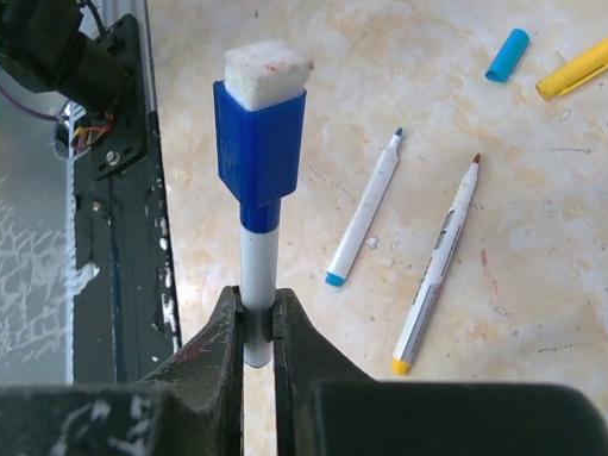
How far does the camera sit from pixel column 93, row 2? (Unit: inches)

23.1 in.

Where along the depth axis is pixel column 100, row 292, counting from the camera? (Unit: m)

0.405 m.

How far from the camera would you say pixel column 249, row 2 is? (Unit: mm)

434 mm.

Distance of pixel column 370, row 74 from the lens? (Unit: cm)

34.1 cm.

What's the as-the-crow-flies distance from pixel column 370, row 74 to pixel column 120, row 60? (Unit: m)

0.297 m.

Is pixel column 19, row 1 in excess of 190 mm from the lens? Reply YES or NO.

YES.

